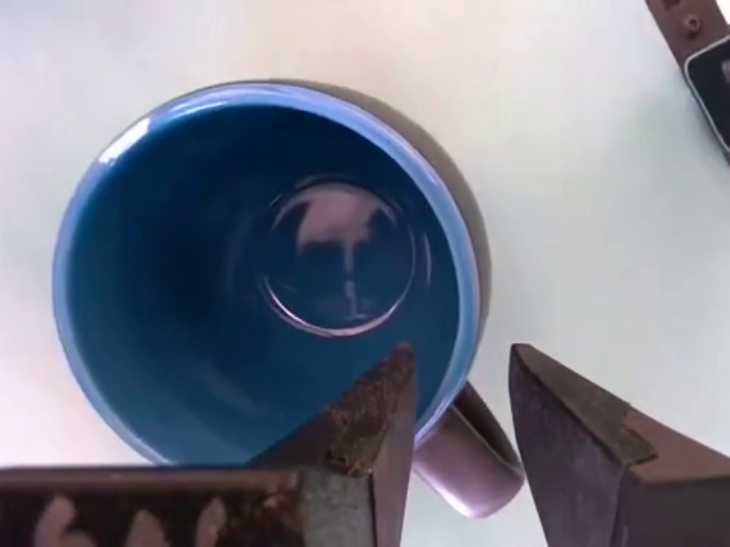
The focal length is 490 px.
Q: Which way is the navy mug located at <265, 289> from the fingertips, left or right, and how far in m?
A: 0.060 metres to the left.
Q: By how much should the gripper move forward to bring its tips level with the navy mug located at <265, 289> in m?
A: 0.050 metres.
